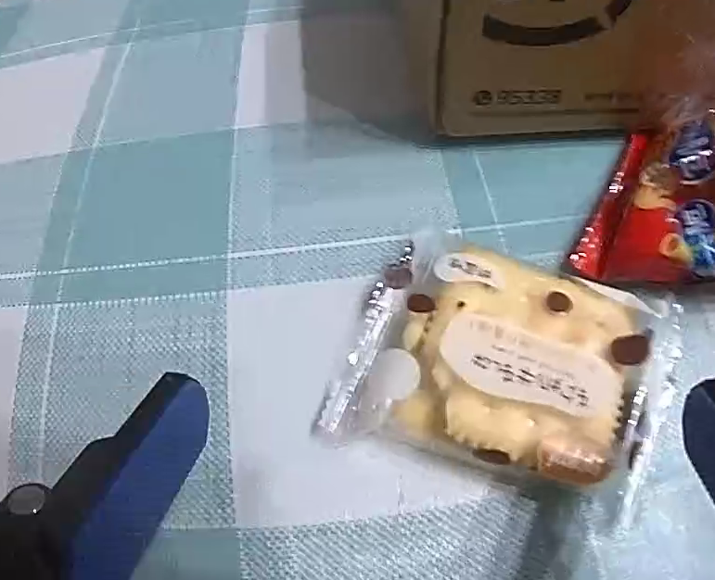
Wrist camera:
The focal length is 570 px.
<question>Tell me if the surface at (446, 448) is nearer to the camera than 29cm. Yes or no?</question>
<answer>yes</answer>
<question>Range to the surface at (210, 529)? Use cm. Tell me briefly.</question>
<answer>Somewhere near 14.3cm.</answer>
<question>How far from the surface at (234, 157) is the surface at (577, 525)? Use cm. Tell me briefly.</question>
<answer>The distance is about 17.6cm.</answer>
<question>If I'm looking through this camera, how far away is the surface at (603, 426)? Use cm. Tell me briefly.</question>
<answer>Close to 13.4cm.</answer>
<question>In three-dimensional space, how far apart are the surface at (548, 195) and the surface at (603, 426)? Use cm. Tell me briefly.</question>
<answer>Around 9.6cm, point to point.</answer>
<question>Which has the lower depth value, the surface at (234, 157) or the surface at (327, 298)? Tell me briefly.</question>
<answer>Closer: the surface at (327, 298)</answer>
